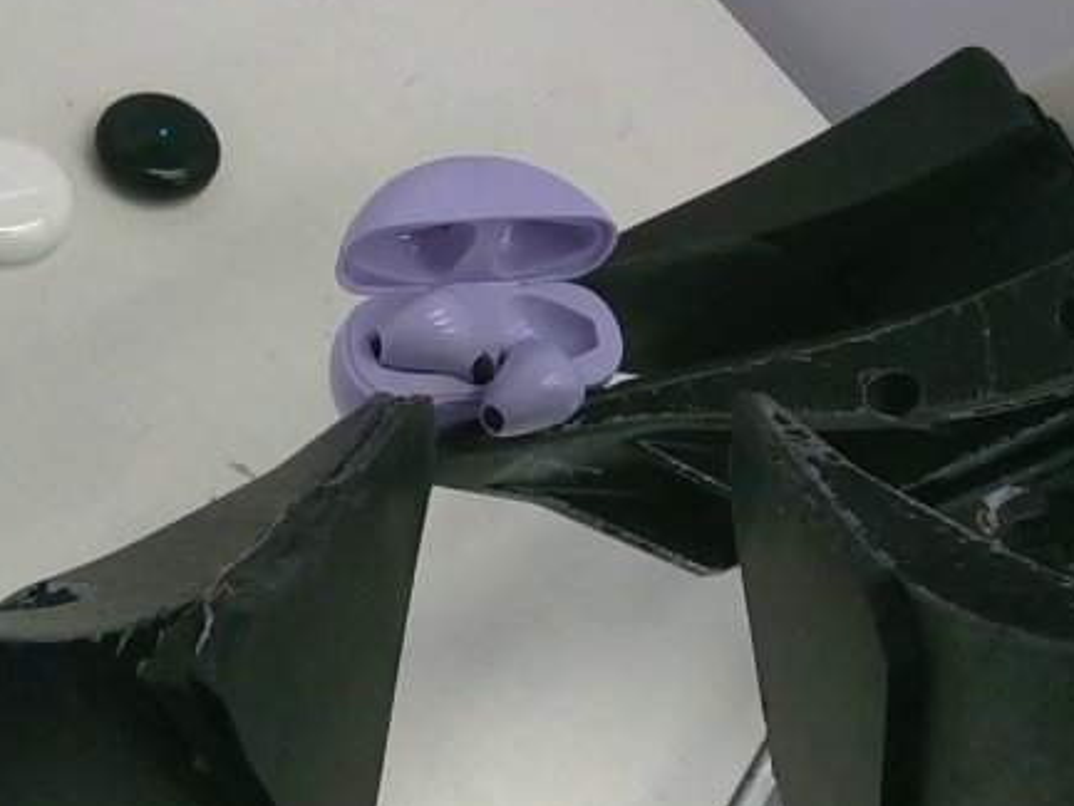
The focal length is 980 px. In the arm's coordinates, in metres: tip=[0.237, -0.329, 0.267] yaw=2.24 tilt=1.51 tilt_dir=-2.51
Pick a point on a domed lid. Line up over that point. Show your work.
Domed lid: pixel (455, 221)
Where the gripper would land: (538, 442)
Gap right in the image ≈ -0.025 m
Gap up in the image ≈ 0.022 m
Image right, in the arm's axes = (cos(yaw), sin(yaw)) = (cos(2.24), sin(2.24)) = (-0.620, 0.784)
Image up, in the arm's axes = (-sin(yaw), cos(yaw)) = (-0.784, -0.620)
Move = gap right × image right + gap up × image up = -0.025 × (-0.620, 0.784) + 0.022 × (-0.784, -0.620) = (-0.002, -0.033) m
Goal = tip + move = (0.237, -0.329) + (-0.002, -0.033) = (0.235, -0.362) m
Length of the move = √((-0.002)² + (-0.033)²) = 0.033 m
Lined up before moving (within 0.02 m)? 0.033 ≥ 0.02, so no
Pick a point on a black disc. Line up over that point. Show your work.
Black disc: pixel (157, 147)
Where the gripper would land: (538, 442)
Gap right in the image ≈ -0.071 m
Gap up in the image ≈ 0.203 m
Image right, in the arm's axes = (cos(yaw), sin(yaw)) = (cos(2.24), sin(2.24)) = (-0.620, 0.784)
Image up, in the arm's axes = (-sin(yaw), cos(yaw)) = (-0.784, -0.620)
Move = gap right × image right + gap up × image up = -0.071 × (-0.620, 0.784) + 0.203 × (-0.784, -0.620) = (-0.115, -0.182) m
Goal = tip + move = (0.237, -0.329) + (-0.115, -0.182) = (0.122, -0.511) m
Length of the move = √((-0.115)² + (-0.182)²) = 0.215 m
Lined up before moving (within 0.02 m)? 0.215 ≥ 0.02, so no
